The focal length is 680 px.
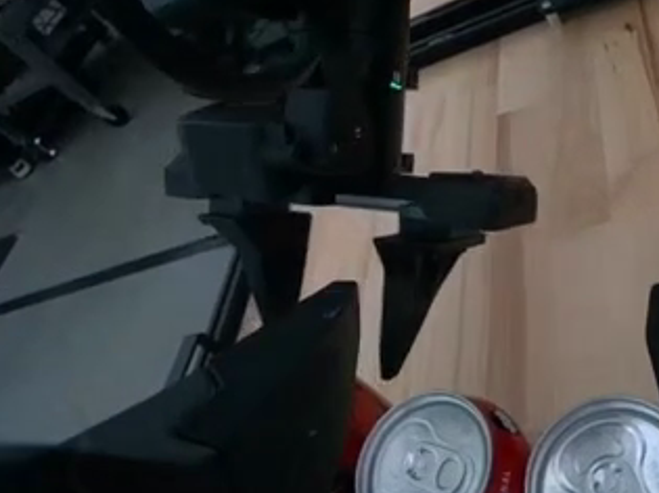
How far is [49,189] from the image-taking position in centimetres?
370.7

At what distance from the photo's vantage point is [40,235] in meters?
3.387

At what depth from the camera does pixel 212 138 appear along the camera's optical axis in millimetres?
272

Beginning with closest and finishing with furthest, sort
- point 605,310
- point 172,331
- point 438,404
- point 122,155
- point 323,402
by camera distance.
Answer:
1. point 323,402
2. point 438,404
3. point 605,310
4. point 172,331
5. point 122,155

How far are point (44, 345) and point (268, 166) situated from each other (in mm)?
2664

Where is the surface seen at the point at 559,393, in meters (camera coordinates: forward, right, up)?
(0.399, 0.139, -0.090)

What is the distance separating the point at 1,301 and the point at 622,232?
10.419ft

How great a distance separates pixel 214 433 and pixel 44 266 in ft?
10.840

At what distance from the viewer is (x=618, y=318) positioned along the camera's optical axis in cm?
40.1

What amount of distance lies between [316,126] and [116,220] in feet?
9.452

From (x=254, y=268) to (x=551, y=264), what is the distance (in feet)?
0.728

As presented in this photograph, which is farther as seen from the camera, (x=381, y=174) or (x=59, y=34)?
(x=59, y=34)

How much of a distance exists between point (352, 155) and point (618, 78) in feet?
1.155

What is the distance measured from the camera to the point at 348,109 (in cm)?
26.5

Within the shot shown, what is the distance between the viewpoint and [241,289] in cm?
65.2

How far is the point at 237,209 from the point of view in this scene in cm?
32.2

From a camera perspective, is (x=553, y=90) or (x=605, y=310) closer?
(x=605, y=310)

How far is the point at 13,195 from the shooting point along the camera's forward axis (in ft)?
13.078

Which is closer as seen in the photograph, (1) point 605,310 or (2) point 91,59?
(1) point 605,310

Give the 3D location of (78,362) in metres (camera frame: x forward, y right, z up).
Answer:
(2.488, -0.829, -0.385)

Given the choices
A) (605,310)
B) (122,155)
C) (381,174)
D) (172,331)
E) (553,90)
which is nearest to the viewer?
(381,174)

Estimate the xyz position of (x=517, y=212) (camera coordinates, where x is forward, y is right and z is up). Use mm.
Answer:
(265, 76, 14)

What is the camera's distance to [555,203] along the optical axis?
0.484m
